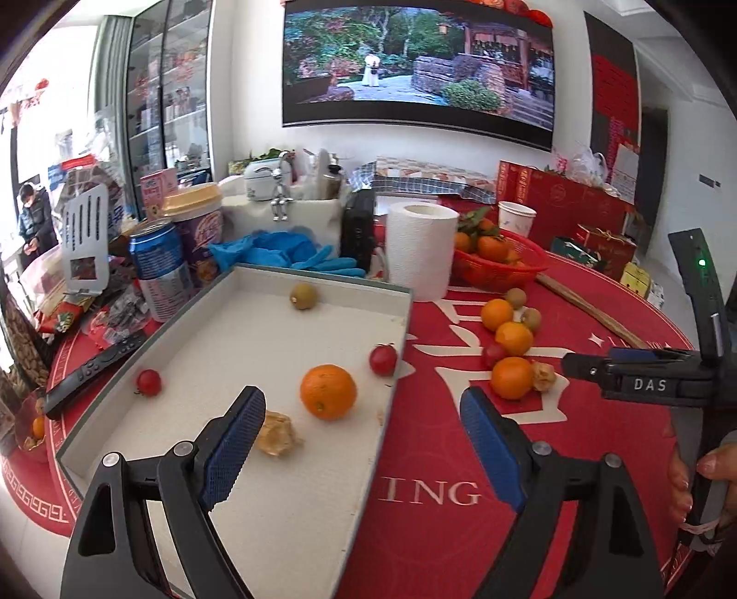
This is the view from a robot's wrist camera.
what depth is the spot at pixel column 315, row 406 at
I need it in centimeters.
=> It's roughly 16.7 cm from the lens.
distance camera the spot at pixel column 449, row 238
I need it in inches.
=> It's roughly 11.2 in from the lens.
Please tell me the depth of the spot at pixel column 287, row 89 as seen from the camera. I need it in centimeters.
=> It's about 136.1 cm away.
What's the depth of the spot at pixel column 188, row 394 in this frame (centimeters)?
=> 19.3 cm, roughly.
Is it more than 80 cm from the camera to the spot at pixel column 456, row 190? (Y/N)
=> Y.
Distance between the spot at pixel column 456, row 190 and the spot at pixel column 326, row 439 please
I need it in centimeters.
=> Just about 160.5 cm.
